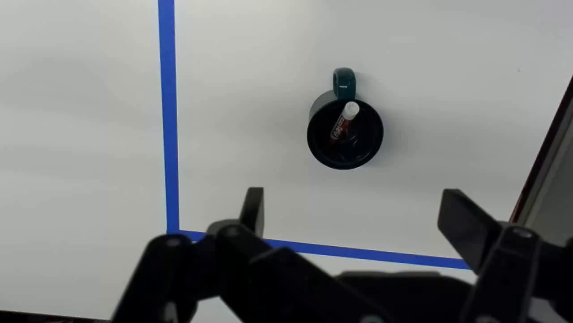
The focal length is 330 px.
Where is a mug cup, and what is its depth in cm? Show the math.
Position in the image: (345, 164)
Edge pixels: (307, 141), (369, 104)
Apparent size = √((369 - 307)² + (141 - 104)²) = 72 px
Real size ≈ 9.6 cm
Distance = focal length × real size / apparent size = 330 × 9.6 / 72 = 44.0 cm
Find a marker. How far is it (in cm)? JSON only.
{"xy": [343, 123], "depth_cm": 44.7}
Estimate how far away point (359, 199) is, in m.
0.59
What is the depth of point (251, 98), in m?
0.52
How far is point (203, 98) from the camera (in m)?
0.53
